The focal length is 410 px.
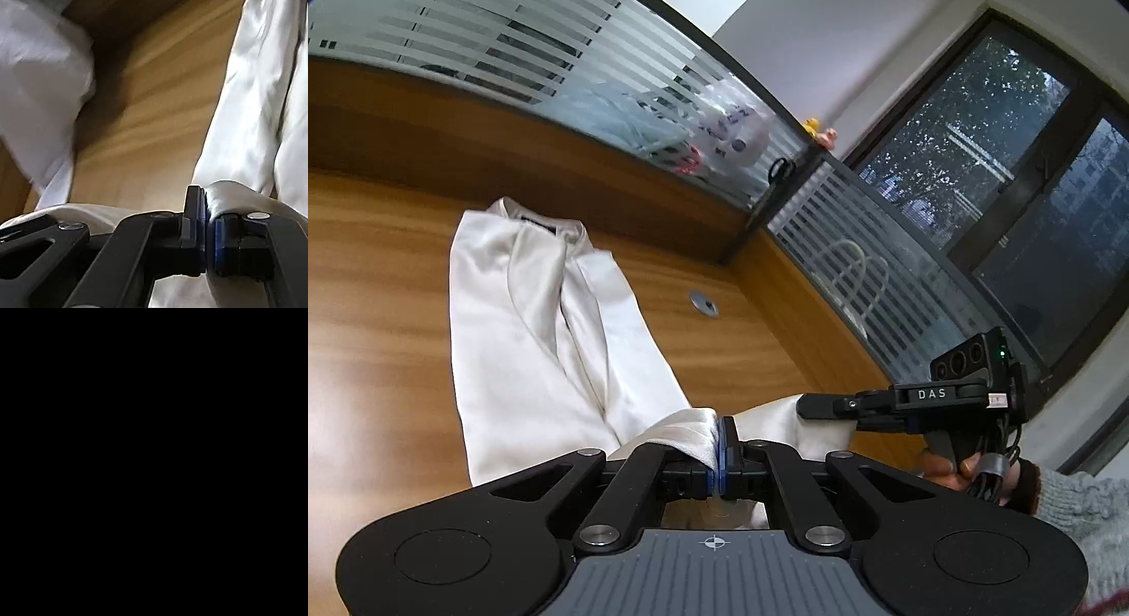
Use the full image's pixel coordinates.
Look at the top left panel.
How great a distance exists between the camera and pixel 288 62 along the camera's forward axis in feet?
1.24

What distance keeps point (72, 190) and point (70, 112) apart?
142mm

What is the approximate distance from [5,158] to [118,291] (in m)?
0.94

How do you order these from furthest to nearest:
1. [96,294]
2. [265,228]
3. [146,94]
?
[146,94], [265,228], [96,294]

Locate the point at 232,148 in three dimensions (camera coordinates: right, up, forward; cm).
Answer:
(7.3, 0.5, 38.3)

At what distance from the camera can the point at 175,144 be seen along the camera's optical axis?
19.84 inches

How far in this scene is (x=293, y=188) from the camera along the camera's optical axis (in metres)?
0.31

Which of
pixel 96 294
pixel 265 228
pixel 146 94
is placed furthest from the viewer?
pixel 146 94

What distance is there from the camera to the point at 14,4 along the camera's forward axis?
0.68 m

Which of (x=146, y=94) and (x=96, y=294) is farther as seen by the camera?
(x=146, y=94)

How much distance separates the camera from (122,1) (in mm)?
742

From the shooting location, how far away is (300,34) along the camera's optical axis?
0.38 meters

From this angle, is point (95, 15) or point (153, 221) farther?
point (95, 15)

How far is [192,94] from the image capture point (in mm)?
515

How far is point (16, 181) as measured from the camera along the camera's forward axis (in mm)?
948

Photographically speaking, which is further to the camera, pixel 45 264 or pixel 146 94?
pixel 146 94

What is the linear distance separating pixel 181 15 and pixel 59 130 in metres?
0.31

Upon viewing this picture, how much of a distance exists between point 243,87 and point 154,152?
0.550ft

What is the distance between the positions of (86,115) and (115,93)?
111 millimetres

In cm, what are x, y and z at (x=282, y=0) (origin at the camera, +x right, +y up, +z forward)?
(12.7, 15.2, 38.2)

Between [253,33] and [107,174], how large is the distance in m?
0.31

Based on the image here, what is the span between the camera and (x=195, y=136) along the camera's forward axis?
0.47 meters

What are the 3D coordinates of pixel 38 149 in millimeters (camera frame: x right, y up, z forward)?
(-222, 5, 780)
